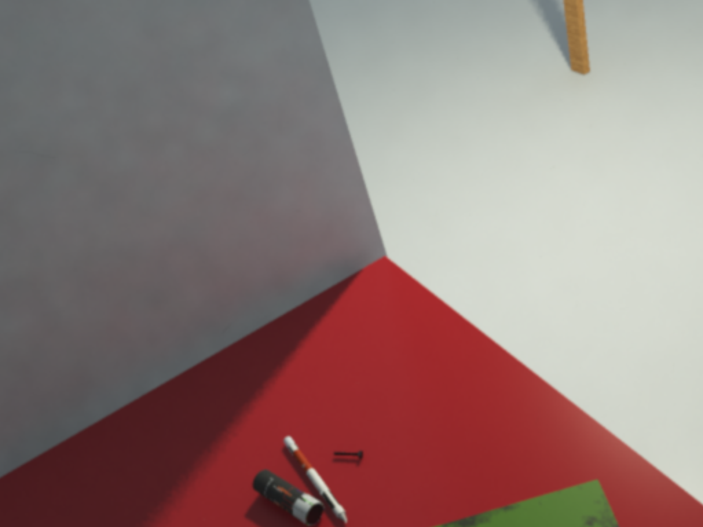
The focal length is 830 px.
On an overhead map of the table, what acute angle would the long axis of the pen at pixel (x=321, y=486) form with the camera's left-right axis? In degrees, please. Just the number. 61
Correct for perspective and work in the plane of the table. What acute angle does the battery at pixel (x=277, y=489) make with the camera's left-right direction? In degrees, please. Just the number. 43
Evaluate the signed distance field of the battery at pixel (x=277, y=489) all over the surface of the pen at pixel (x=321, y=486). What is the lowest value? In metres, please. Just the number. 0.006
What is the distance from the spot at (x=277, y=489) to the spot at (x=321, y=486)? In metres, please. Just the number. 0.038
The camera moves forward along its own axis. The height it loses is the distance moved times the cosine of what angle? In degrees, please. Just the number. 55
